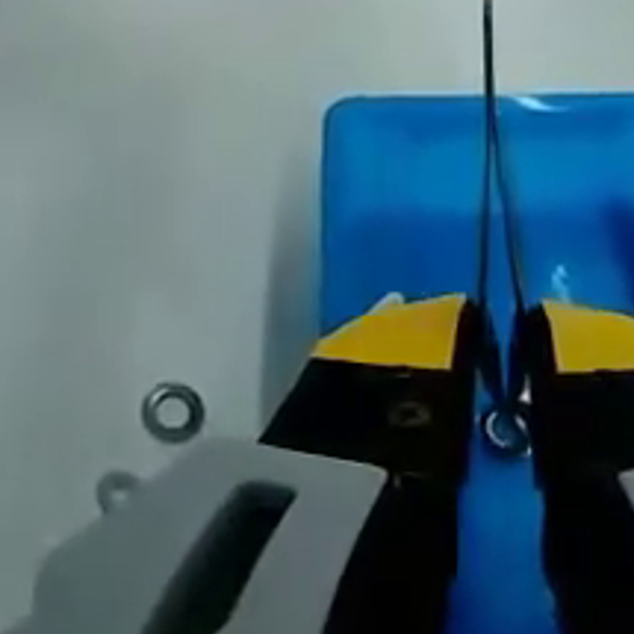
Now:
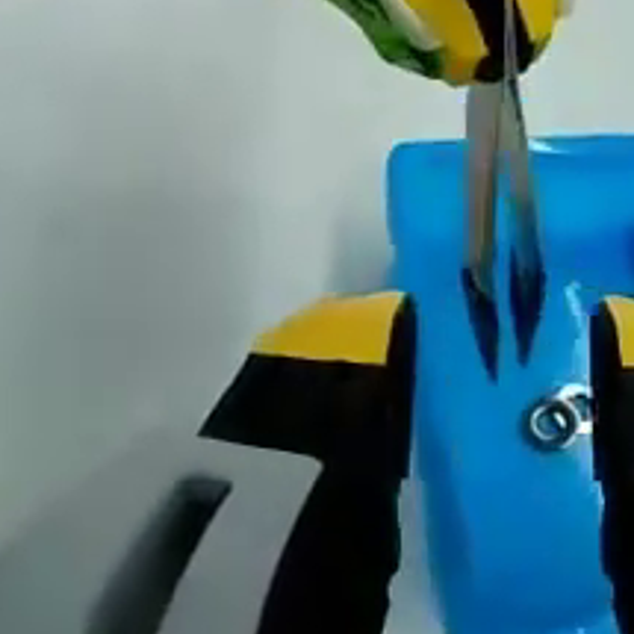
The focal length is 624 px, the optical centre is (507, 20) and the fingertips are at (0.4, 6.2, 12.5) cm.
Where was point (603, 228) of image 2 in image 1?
[582, 196]
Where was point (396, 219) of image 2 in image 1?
[334, 179]
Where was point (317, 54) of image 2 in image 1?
[287, 11]
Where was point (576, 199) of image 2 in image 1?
[552, 162]
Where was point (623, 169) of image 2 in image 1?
[605, 130]
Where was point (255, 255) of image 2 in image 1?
[205, 219]
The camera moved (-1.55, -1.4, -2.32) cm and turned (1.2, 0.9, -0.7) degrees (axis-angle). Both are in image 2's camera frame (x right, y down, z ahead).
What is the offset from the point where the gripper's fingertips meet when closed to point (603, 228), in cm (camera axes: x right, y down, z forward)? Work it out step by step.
Match in image 1: (582, 196)
Lens distortion: small
Corrected for the turn = (582, 196) rotated by (-1.2, -0.9, 0.7) degrees = (570, 211)
Shift in x = 570 − 603 = -33 px
Pixels from centre = 570 − 507 = 63 px
Depth = (focal length × move right − pixels from centre × move ahead) / shift = (624 × (-1.55) − 63 × (-2.32)) / (-33) = (-967.2 − (-146.16)) / (-33) = -821.04 / (-33) = 24.9 cm
Right of the camera ≈ 4.0 cm
Down from the camera ≈ 8.7 cm
Offset = (right, down, depth) − fingertips = (4.0, 8.7, 24.9) − (0.4, 6.2, 12.5) = (3.6, 2.5, 12.4) cm
Between the fingers? no
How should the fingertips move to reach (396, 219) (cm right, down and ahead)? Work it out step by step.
Match in image 1: (334, 179)
Lens distortion: small
Corrected for the turn = (334, 179) rotated by (-1.2, -0.9, 0.7) degrees = (320, 192)
Shift in x = 320 − 396 = -76 px
Pixels from centre = 320 − 507 = -187 px
Depth = (focal length × move right − pixels from centre × move ahead) / shift = (624 × (-1.55) − (-187) × (-2.32)) / (-76) = (-967.2 − 433.84) / (-76) = -1401.04 / (-76) = 18.4 cm
Right of the camera ≈ -3.4 cm
Down from the camera ≈ 6.2 cm
Offset = (right, down, depth) − fingertips = (-3.4, 6.2, 18.4) − (0.4, 6.2, 12.5) = (-3.8, 0.0, 5.9) cm
Between the fingers? no
